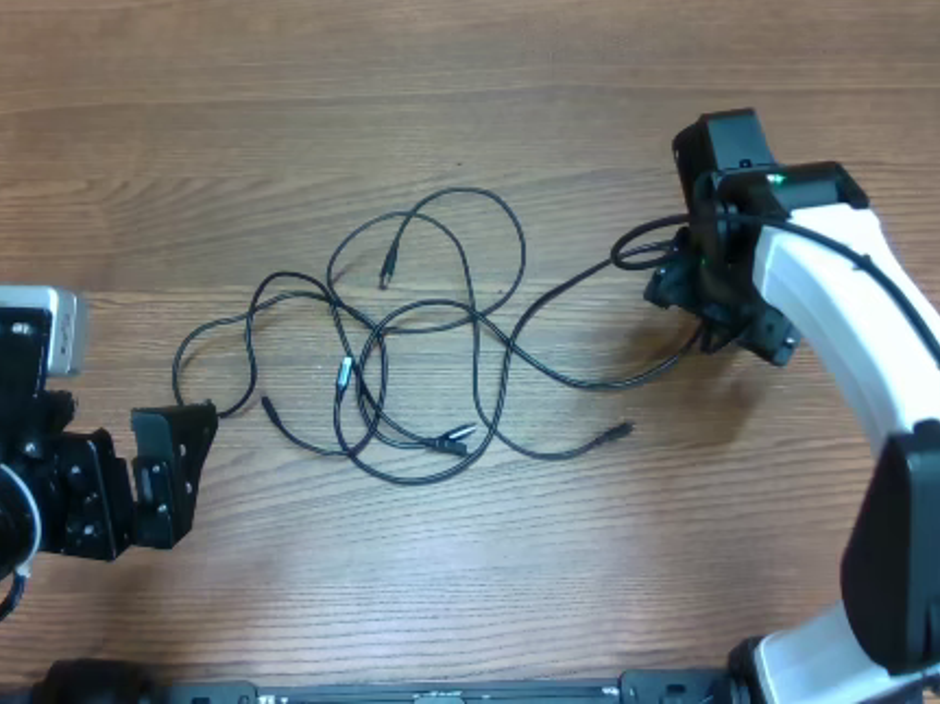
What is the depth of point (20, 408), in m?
0.490
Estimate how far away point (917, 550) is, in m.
0.440
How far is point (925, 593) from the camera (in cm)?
44.5
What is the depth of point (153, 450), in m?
0.474
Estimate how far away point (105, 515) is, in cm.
46.2
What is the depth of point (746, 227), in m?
0.605
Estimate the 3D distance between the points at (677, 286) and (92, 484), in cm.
50.5
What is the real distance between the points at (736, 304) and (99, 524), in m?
0.474
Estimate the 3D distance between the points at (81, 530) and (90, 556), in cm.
1.4
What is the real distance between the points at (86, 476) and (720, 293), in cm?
45.9
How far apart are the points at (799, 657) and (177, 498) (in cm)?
41.1
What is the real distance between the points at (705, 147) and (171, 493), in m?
0.447
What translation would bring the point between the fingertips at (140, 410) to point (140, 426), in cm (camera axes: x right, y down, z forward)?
2.2, -0.2, -9.2
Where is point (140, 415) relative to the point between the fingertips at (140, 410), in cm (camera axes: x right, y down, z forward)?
2.3, -0.7, -9.4
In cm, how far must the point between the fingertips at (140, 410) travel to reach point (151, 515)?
9.9
